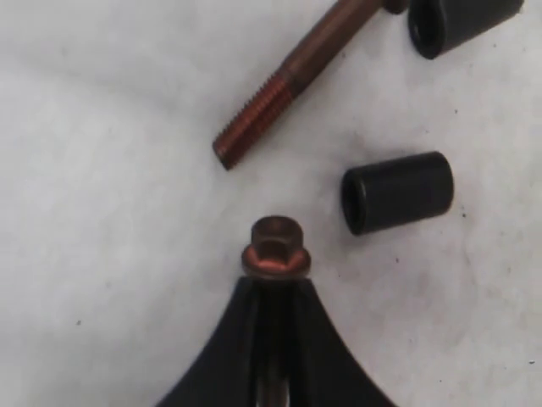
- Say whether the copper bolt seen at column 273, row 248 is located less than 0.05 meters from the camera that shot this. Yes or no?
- no
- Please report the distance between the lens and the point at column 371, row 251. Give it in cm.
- approx. 13.6 centimeters
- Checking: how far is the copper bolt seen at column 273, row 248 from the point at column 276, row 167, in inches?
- approx. 1.2 inches
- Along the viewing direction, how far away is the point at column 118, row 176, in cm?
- approx. 11.3 centimeters
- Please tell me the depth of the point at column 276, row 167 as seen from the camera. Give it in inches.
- approx. 4.9 inches
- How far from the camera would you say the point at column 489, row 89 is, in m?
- approx. 0.136 meters
